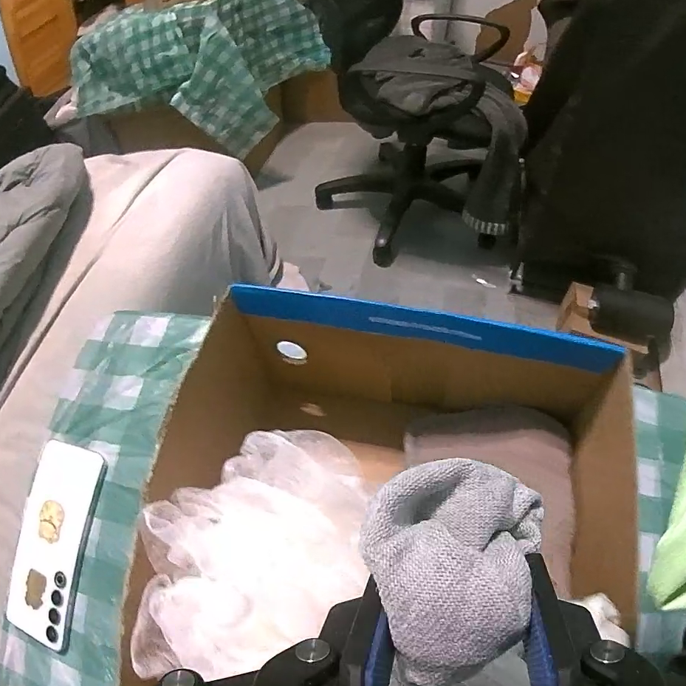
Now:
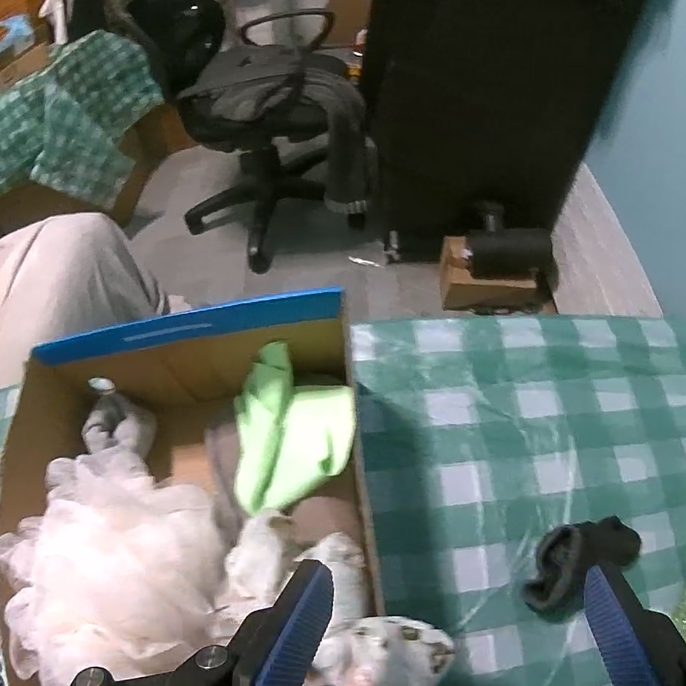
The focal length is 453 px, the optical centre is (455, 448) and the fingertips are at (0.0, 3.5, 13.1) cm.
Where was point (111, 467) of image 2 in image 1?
[316, 456]
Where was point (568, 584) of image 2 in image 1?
out of view
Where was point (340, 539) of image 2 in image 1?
[606, 601]
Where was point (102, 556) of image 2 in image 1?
[318, 566]
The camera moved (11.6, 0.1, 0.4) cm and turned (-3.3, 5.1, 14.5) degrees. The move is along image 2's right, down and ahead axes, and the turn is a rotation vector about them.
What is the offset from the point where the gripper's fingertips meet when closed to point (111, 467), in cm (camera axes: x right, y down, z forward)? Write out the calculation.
Match in image 1: (316, 456)
Lens distortion: too large to triangulate
Depth ≈ 21.4 cm
Right of the camera ≈ -20.6 cm
Down from the camera ≈ 1.2 cm
From the fingertips = (right, down, depth) - fingertips = (-20.6, 1.2, 21.4) - (0.0, 3.5, 13.1) = (-20.6, -2.3, 8.3) cm
Would closing now pinch that exact spot? no
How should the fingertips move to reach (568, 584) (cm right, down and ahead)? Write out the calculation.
Match in image 1: out of view, so can't triangulate
Depth ≈ 26.5 cm
Right of the camera ≈ 7.0 cm
Down from the camera ≈ 8.4 cm
From the fingertips = (right, down, depth) - fingertips = (7.0, 8.4, 26.5) - (0.0, 3.5, 13.1) = (7.0, 4.9, 13.4) cm
Would closing now pinch that exact spot? no
